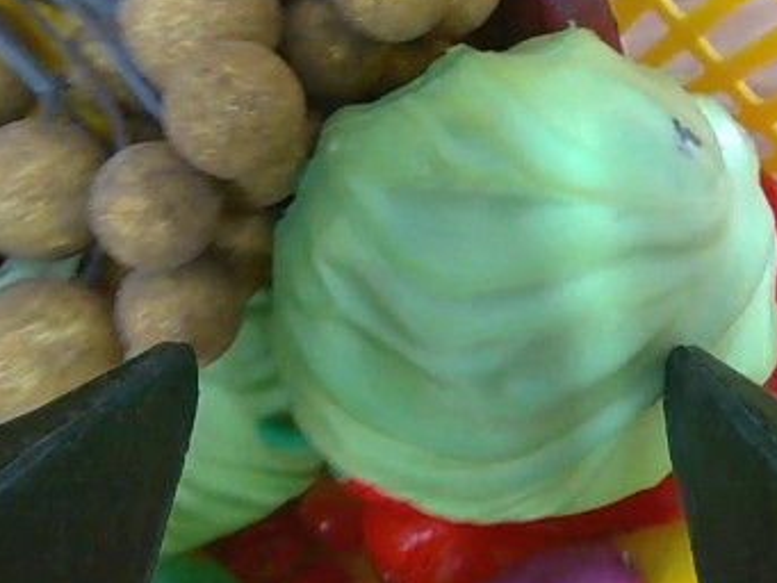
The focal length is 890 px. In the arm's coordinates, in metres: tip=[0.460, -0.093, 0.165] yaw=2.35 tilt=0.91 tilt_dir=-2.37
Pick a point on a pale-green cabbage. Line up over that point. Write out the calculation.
Pale-green cabbage: pixel (513, 231)
Where the gripper would land: (426, 370)
Error right in the picture ≈ 0.013 m
Error up in the picture ≈ 0.022 m
Picture right, in the arm's axes = (cos(yaw), sin(yaw)) = (cos(2.35), sin(2.35)) = (-0.703, 0.711)
Picture up, in the arm's axes = (-sin(yaw), cos(yaw)) = (-0.711, -0.703)
Move = error right · picture right + error up · picture up = 0.013 · (-0.703, 0.711) + 0.022 · (-0.711, -0.703) = (-0.025, -0.006) m
New position = tip + move = (0.460, -0.093) + (-0.025, -0.006) = (0.435, -0.099) m
Distance to move = √((-0.025)² + (-0.006)²) = 0.026 m
Lined up before moving (within 0.02 m)? 0.026 ≥ 0.02, so no
